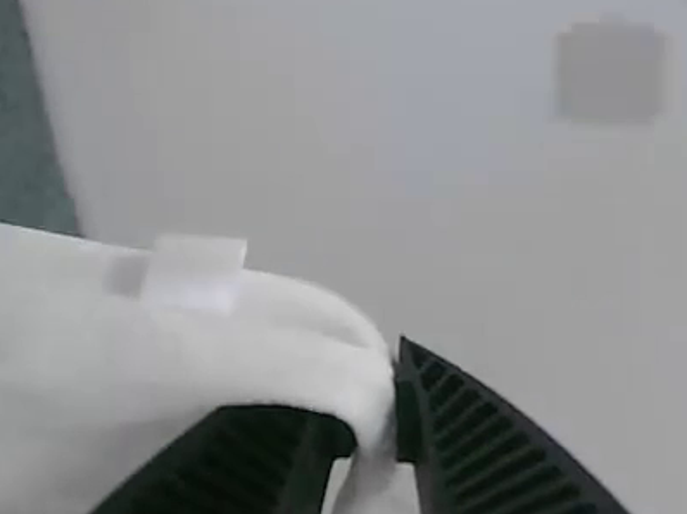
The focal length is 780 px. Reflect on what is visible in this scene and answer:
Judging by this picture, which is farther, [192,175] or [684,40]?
[192,175]

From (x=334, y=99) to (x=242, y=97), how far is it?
0.196 ft

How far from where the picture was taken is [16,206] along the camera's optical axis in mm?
517

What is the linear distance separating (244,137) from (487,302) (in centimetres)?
19.3

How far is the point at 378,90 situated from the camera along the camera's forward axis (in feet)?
1.566

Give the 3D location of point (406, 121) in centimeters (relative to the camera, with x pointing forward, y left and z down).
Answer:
(48.1, -3.9, -8.5)

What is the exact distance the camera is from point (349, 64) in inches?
18.71

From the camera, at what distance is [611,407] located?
1.697 ft

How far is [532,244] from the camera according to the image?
0.490m

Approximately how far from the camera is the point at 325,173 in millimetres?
506

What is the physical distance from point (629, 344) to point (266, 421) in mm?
437

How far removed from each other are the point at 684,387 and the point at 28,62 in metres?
0.476

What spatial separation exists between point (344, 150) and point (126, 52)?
0.152 m

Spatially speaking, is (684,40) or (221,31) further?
(221,31)

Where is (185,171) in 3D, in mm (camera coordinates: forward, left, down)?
(528, 105, -57)

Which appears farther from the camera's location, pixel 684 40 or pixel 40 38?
pixel 40 38

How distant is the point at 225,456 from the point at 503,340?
43.6cm

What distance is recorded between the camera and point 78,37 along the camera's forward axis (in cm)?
50.9

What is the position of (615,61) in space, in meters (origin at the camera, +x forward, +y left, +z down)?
(0.437, -0.159, -0.115)

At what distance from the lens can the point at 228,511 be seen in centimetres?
9.2

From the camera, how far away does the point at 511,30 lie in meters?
0.445
